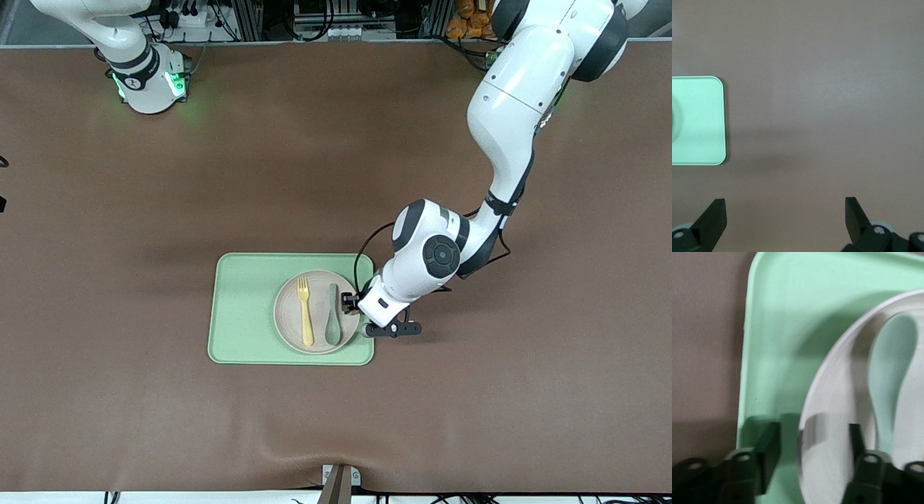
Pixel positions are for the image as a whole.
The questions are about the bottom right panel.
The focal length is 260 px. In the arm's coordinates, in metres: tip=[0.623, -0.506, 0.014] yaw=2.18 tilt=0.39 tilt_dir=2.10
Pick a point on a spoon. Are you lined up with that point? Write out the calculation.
Spoon: at (888, 381)
Going straight down, the gripper lands at: (813, 447)
Error right in the image ~ 0.046 m
Error up in the image ~ 0.041 m
Image right, in the arm's axes = (cos(yaw), sin(yaw)) = (cos(2.18), sin(2.18)) = (-0.572, 0.820)
Image up, in the arm's axes = (-sin(yaw), cos(yaw)) = (-0.820, -0.572)
Move = error right * image right + error up * image up = 0.046 * (-0.572, 0.820) + 0.041 * (-0.820, -0.572) = (-0.060, 0.014) m
Target = tip + move = (0.623, -0.506) + (-0.060, 0.014) = (0.563, -0.492) m
Distance to move = sqrt((-0.060)**2 + 0.014**2) = 0.062 m
Lined up (within 0.02 m)? 0.062 >= 0.02, so no
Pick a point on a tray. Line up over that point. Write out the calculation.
Tray: at (788, 319)
Going straight down, the gripper lands at: (813, 447)
Error right in the image ~ -0.011 m
Error up in the image ~ 0.080 m
Image right, in the arm's axes = (cos(yaw), sin(yaw)) = (cos(2.18), sin(2.18)) = (-0.572, 0.820)
Image up, in the arm's axes = (-sin(yaw), cos(yaw)) = (-0.820, -0.572)
Move = error right * image right + error up * image up = -0.011 * (-0.572, 0.820) + 0.080 * (-0.820, -0.572) = (-0.059, -0.055) m
Target = tip + move = (0.623, -0.506) + (-0.059, -0.055) = (0.564, -0.561) m
Distance to move = sqrt((-0.059)**2 + (-0.055)**2) = 0.081 m
Lined up already (within 0.02 m)? 0.081 >= 0.02, so no
